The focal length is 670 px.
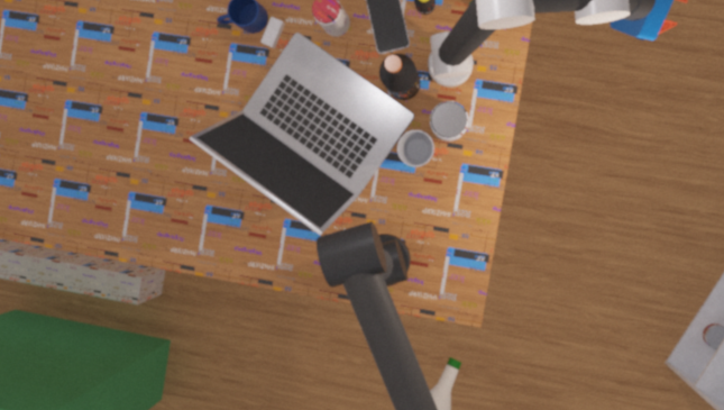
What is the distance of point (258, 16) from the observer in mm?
1493

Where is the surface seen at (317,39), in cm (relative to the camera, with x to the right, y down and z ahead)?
(-10.5, -38.4, 155.0)

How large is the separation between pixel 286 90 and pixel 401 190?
0.353m

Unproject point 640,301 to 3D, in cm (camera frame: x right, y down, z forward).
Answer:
(100.0, 34.7, 240.0)

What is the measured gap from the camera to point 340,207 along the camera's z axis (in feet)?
4.822

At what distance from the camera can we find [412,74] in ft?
4.354

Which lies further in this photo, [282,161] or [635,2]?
[282,161]

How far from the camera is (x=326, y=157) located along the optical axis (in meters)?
1.550

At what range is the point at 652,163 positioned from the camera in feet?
7.767

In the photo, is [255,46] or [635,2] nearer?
[635,2]

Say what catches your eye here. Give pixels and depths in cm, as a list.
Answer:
- jar (449,120): 141.3 cm
- laptop (309,134): 155.1 cm
- bottle (424,0): 141.7 cm
- cup (415,148): 153.0 cm

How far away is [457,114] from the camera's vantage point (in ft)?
4.627

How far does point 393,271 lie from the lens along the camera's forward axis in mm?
1399

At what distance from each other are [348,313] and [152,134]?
1.184 meters

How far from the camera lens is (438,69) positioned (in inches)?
53.37

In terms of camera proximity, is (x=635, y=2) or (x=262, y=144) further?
(x=262, y=144)

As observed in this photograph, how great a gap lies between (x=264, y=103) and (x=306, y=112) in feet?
0.340

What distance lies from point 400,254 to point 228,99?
1.818 ft
